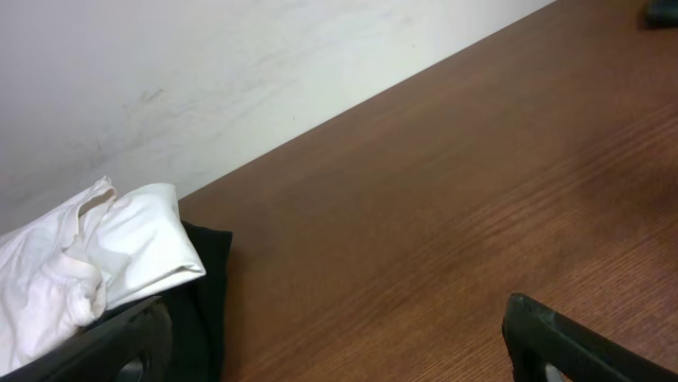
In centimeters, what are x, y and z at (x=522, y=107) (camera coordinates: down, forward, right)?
(-10.9, 44.6, 23.8)

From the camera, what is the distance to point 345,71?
0.615 metres

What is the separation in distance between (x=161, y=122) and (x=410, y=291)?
46.8cm

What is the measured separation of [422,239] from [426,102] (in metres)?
0.299

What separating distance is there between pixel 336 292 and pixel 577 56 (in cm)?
49.1

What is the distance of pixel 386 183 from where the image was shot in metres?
0.422

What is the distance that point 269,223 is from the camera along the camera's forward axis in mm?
444

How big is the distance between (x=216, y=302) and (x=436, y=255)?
0.710 ft

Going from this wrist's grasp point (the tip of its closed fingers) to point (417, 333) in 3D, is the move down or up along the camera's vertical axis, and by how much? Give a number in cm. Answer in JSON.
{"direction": "down", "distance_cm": 7.3}

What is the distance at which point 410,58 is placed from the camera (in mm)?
649

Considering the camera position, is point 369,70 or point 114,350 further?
point 369,70

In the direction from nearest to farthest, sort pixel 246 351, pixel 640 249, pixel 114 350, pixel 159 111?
pixel 114 350 → pixel 640 249 → pixel 246 351 → pixel 159 111

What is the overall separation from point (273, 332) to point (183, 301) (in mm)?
82

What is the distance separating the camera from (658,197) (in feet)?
0.900

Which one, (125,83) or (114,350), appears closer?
(114,350)

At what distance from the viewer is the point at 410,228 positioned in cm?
34.7

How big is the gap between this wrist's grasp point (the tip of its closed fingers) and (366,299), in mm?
214

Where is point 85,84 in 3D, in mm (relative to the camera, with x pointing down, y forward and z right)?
(-153, 486, -364)

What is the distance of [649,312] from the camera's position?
21.5 centimetres

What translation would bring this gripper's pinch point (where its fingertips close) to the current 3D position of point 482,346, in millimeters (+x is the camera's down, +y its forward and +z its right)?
(73, 140, 99)

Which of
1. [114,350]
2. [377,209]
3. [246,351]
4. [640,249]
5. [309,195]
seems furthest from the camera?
[309,195]

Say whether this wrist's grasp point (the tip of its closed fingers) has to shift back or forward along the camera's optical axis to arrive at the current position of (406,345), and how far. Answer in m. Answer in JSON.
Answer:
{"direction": "forward", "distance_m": 0.159}

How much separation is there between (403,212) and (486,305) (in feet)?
0.445

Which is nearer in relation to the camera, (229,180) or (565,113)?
(565,113)

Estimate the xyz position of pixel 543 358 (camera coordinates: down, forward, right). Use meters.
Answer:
(0.038, 0.078, 0.047)

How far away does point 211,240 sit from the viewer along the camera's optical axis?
40.6 cm

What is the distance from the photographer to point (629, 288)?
23.0 centimetres
